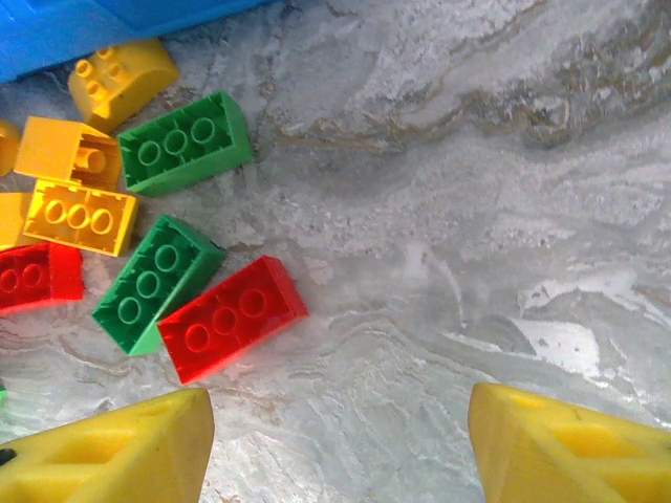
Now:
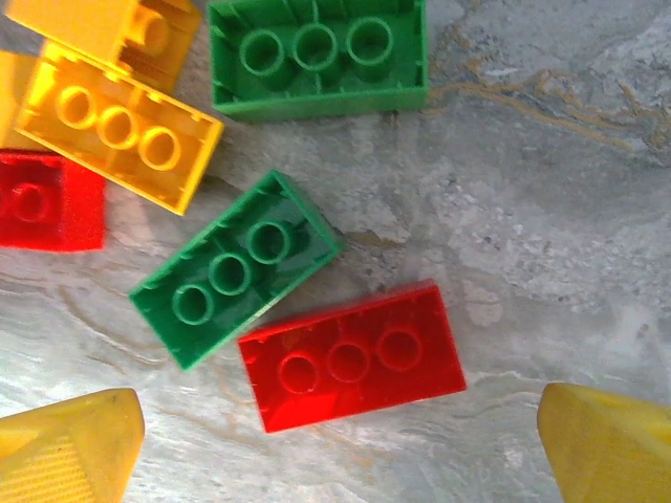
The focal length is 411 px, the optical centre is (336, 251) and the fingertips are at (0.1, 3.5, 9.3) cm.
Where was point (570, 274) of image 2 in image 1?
[367, 233]
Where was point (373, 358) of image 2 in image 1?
[239, 313]
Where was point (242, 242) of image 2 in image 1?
[154, 263]
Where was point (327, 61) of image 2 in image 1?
[183, 147]
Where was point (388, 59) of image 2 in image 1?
[215, 136]
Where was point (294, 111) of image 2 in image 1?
[176, 180]
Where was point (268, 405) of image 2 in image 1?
[181, 364]
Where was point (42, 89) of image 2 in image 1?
[36, 207]
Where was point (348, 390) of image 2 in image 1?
[229, 340]
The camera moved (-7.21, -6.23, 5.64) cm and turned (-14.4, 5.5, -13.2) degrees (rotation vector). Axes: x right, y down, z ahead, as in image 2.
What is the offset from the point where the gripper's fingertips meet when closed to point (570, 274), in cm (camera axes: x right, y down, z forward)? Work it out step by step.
In image 1: (367, 233)
Lens distortion: small
Without the rotation = (367, 233) rotated by (14.4, -5.5, 13.2) degrees = (344, 131)
Shift in x = 344 - 570 = -226 px
Pixels from centre = 344 - 336 = 8 px
Depth = (focal length * move right - pixels from centre * move ahead) / shift = (411 * (-7.21) - 8 * 5.64) / (-226) = (-2963.31 - 45.12) / (-226) = -3008.43 / (-226) = 13.3 cm
Right of the camera = (x - centre x) * depth / focal length = (570 - 336) * 13.3 / 411 = 7.6 cm
Down from the camera = (y - centre y) * depth / focal length = (274 - 251) * 13.3 / 411 = 0.7 cm
From the fingertips = (right, down, depth) - fingertips = (7.6, 0.7, 13.3) - (0.1, 3.5, 9.3) = (7.5, -2.8, 4.0) cm
Between the fingers? no
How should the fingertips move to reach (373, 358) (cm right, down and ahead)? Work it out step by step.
In image 1: (239, 313)
Lens distortion: small
Without the rotation = (239, 313) rotated by (14.4, -5.5, 13.2) degrees = (196, 181)
Shift in x = 196 - 373 = -177 px
Pixels from centre = 196 - 336 = -140 px
Depth = (focal length * move right - pixels from centre * move ahead) / shift = (411 * (-7.21) - (-140) * 5.64) / (-177) = (-2963.31 - (-789.6)) / (-177) = -2173.71 / (-177) = 12.3 cm
Right of the camera = (x - centre x) * depth / focal length = (373 - 336) * 12.3 / 411 = 1.1 cm
Down from the camera = (y - centre y) * depth / focal length = (358 - 251) * 12.3 / 411 = 3.2 cm
From the fingertips = (right, down, depth) - fingertips = (1.1, 3.2, 12.3) - (0.1, 3.5, 9.3) = (1.0, -0.3, 3.0) cm
Between the fingers? no
